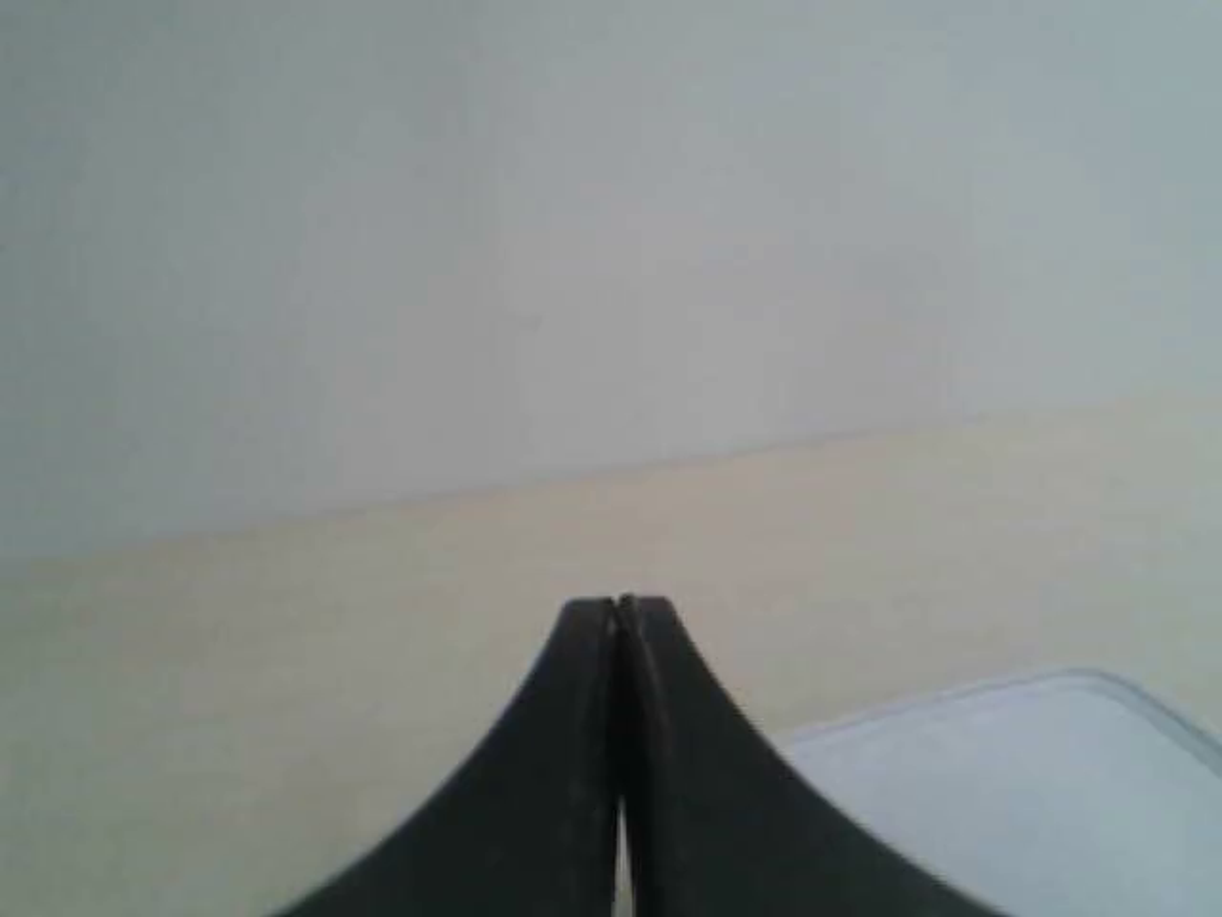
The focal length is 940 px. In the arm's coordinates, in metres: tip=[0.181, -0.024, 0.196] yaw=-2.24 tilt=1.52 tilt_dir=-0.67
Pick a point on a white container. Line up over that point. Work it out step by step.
White container: at (1012, 763)
Going straight down, the gripper lands: below the picture
Gap right in the picture: about 0.179 m
Gap up in the picture: about 0.227 m
Picture right, in the arm's axes = (cos(yaw), sin(yaw)) = (cos(-2.24), sin(-2.24)) = (-0.620, -0.784)
Picture up, in the arm's axes = (-sin(yaw), cos(yaw)) = (0.784, -0.620)
Move = gap right * picture right + gap up * picture up = 0.179 * (-0.620, -0.784) + 0.227 * (0.784, -0.620) = (0.067, -0.281) m
Goal = tip + move = (0.181, -0.024) + (0.067, -0.281) = (0.248, -0.305) m
Distance to move = sqrt(0.067^2 + (-0.281)^2) = 0.289 m
Lined up already (within 0.02 m)? 0.289 >= 0.02, so no
